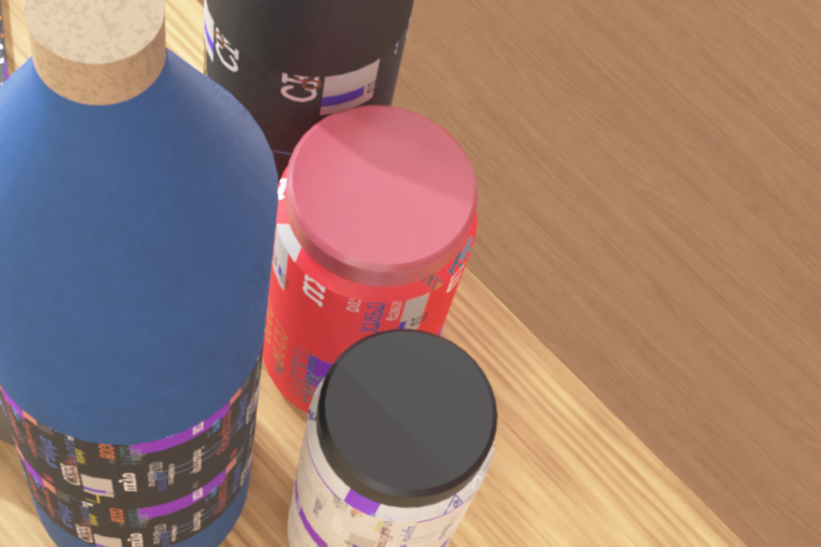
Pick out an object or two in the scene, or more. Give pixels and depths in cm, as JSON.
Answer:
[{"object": "jar", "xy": [393, 444], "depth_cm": 45.9}]

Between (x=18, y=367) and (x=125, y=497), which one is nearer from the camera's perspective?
(x=18, y=367)

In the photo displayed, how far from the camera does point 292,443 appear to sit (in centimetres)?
60.0

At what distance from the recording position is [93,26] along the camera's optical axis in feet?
1.012

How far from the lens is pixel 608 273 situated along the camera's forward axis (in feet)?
5.661

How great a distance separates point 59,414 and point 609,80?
1.515m

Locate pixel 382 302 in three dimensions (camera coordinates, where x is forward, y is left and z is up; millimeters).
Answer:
(497, 10, -10)

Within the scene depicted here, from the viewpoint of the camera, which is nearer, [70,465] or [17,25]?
[70,465]

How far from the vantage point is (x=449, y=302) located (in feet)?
1.757

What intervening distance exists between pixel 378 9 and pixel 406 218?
0.071 meters

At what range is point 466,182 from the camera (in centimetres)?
50.1

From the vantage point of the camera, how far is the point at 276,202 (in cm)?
38.4

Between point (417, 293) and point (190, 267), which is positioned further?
point (417, 293)

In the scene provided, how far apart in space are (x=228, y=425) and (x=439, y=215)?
0.103 meters

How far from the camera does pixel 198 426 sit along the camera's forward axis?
43.8 cm

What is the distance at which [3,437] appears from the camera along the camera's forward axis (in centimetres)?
57.8

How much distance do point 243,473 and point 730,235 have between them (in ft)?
4.358

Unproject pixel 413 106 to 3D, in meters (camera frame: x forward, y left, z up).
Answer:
(1.797, -0.004, 0.210)
